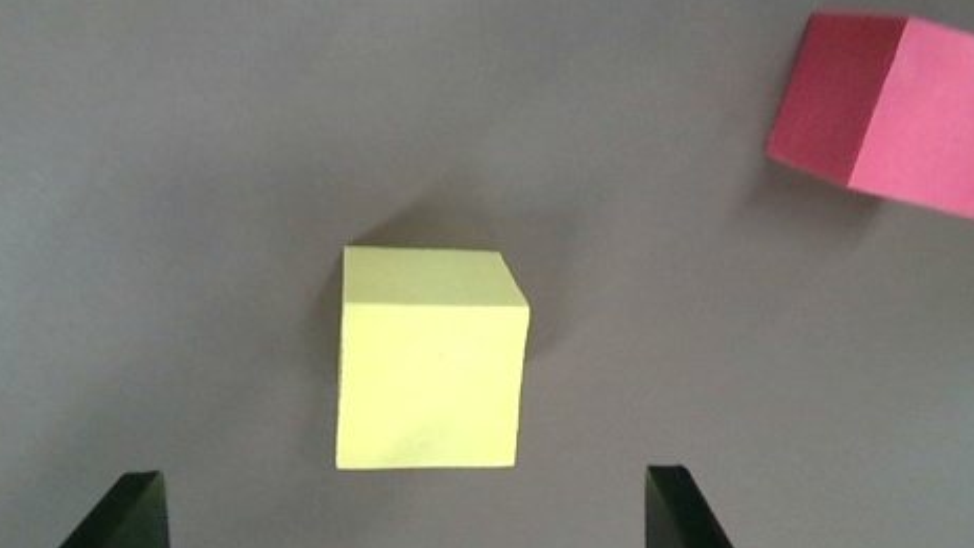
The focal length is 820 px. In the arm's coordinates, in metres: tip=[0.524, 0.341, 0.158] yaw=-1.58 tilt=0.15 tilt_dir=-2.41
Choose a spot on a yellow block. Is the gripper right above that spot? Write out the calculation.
Yellow block: pixel (431, 357)
Spot straight below the gripper: (391, 296)
Offset right in the picture: about 0.013 m
Offset up in the picture: about -0.019 m
Picture right, in the arm's axes = (cos(yaw), sin(yaw)) = (cos(-1.58), sin(-1.58)) = (-0.009, -1.000)
Picture up, in the arm's axes = (-sin(yaw), cos(yaw)) = (1.000, -0.009)
Move = offset right * picture right + offset up * picture up = 0.013 * (-0.009, -1.000) + (-0.019) * (1.000, -0.009) = (-0.019, -0.013) m
Goal = tip + move = (0.524, 0.341) + (-0.019, -0.013) = (0.505, 0.328) m
Length of the move = sqrt((-0.019)^2 + (-0.013)^2) = 0.023 m
Lined up (within 0.02 m)? 0.023 >= 0.02, so no
